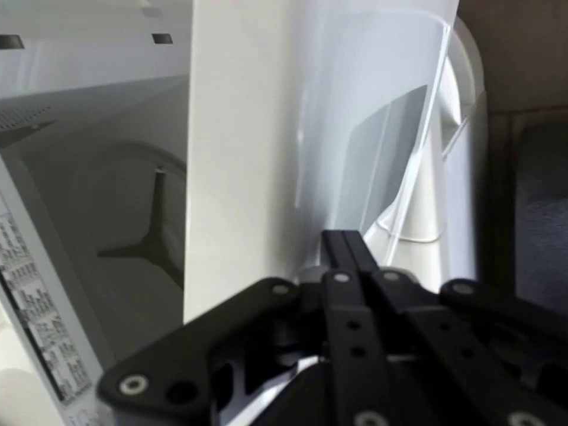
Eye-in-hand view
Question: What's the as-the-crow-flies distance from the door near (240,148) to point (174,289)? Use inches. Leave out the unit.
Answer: 17.4

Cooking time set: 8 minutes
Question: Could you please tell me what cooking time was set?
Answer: 8 minutes

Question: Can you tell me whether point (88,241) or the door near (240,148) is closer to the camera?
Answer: door near (240,148)

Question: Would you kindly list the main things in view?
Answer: In view are an open microwave with a three-armed support inside, its white door, a panel of printed labels, a black gripper, and white objects on the right.

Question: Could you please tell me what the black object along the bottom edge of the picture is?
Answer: It is a black robotic gripper with visible screws.

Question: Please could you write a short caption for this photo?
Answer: A black gripper reaches toward the door of an open white microwave.

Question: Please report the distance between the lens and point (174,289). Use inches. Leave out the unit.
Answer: 21.9

